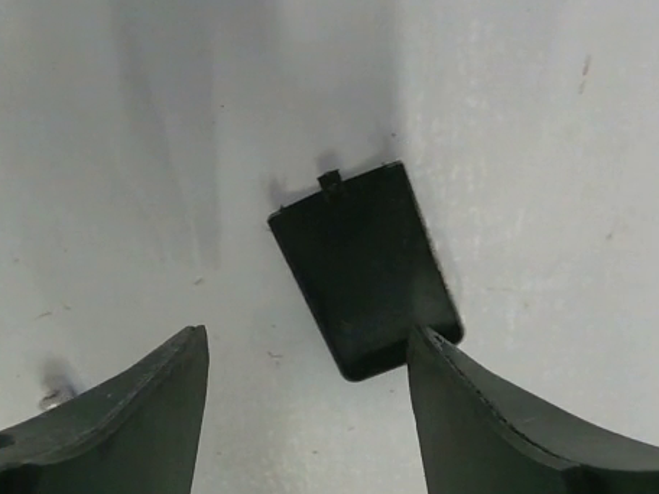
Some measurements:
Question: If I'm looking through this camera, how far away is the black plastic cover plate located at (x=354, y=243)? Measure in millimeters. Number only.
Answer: 157

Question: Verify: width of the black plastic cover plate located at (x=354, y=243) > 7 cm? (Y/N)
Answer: N

